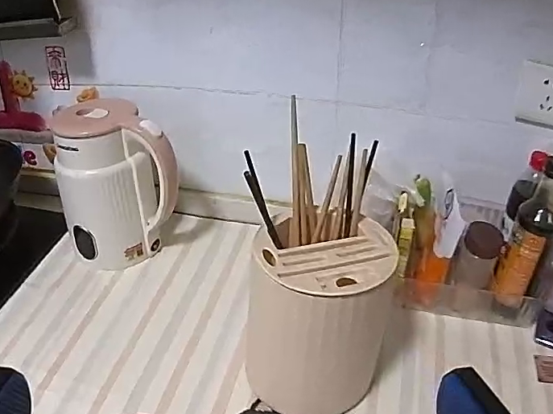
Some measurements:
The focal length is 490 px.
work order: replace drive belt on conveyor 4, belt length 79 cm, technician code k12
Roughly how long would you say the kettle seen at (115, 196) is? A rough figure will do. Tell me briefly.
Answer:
Looks like 26 cm.
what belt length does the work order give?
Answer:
the work order gives a belt length of 79 cm.
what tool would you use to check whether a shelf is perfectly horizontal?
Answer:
a spirit level
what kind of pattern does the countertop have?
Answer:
it has pale stripes running across it.
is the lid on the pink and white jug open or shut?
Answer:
it's shut
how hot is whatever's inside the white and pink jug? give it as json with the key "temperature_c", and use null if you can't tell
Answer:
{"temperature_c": null}
